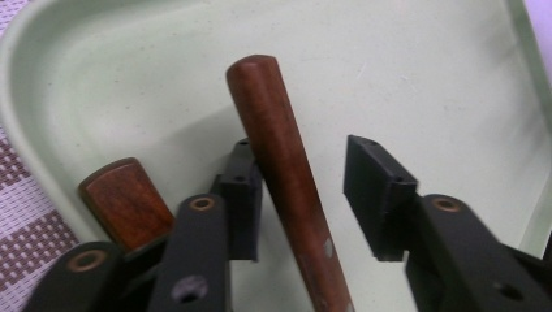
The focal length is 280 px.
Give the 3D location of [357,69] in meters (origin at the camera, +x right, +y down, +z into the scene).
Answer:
(0.043, -0.046, 0.150)

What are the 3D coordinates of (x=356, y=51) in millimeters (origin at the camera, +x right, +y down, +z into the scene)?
(43, -56, 151)

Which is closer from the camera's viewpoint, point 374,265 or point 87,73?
point 87,73

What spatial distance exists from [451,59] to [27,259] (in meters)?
0.26

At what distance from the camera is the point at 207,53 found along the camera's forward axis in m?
0.11

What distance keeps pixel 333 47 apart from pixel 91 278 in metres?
0.14

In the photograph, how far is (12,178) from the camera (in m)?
0.08

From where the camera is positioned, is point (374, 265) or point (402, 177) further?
point (374, 265)

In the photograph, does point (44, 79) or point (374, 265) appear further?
point (374, 265)

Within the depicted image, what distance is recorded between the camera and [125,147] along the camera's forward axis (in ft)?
0.29

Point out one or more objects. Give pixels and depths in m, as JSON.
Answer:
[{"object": "wooden handle", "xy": [123, 200], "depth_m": 0.077}]

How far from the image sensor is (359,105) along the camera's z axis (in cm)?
14.9

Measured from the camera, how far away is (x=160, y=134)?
3.74 inches

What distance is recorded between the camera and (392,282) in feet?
0.49

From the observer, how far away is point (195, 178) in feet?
0.33

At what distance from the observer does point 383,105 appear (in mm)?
159

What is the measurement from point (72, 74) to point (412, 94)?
0.566 ft
